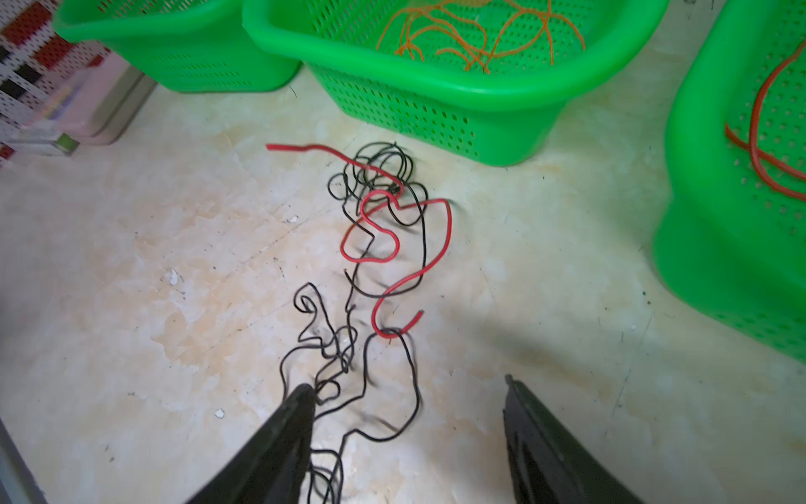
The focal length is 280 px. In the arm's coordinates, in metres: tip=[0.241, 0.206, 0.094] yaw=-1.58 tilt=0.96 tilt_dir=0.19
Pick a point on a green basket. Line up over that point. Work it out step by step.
Green basket: at (480, 132)
Spot straight below the gripper: (445, 406)
Error right in the picture ~ 0.039 m
Error up in the picture ~ 0.147 m
Picture right, in the arm's axes = (cos(yaw), sin(yaw)) = (cos(-1.58), sin(-1.58)) = (-0.009, -1.000)
Picture up, in the arm's axes = (-sin(yaw), cos(yaw)) = (1.000, -0.009)
Move = error right * picture right + error up * picture up = 0.039 * (-0.009, -1.000) + 0.147 * (1.000, -0.009) = (0.147, -0.040) m
Goal = tip + move = (0.241, 0.206) + (0.147, -0.040) = (0.388, 0.166) m
Distance to move = sqrt(0.147**2 + (-0.040)**2) = 0.152 m
Already lined up (within 0.02 m)? 0.152 >= 0.02, so no
